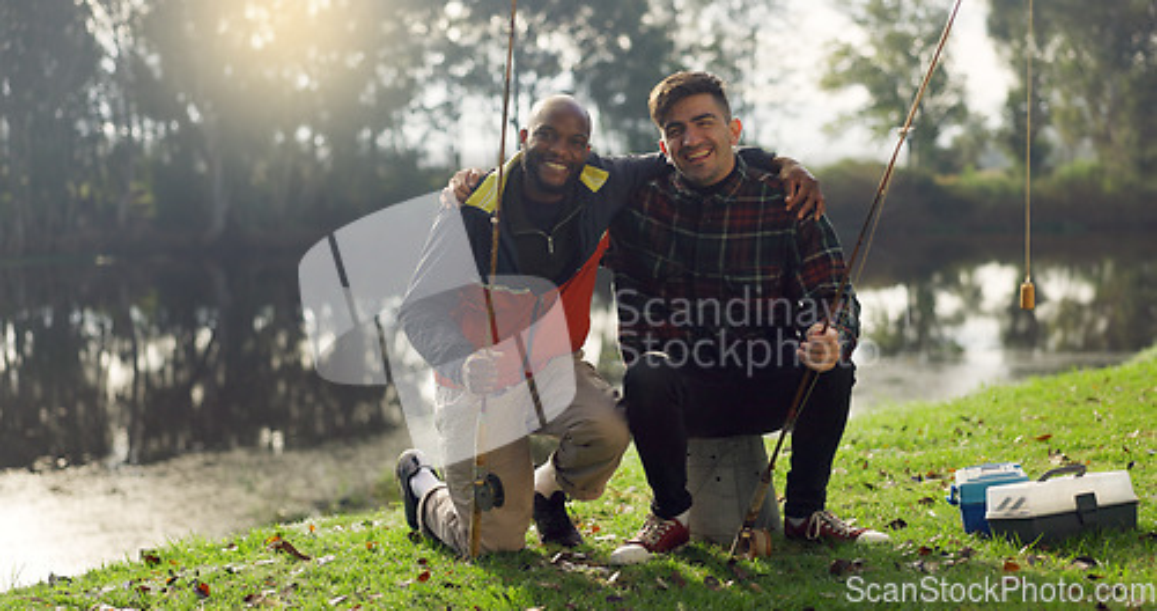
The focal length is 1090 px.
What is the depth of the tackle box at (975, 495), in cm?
452.0
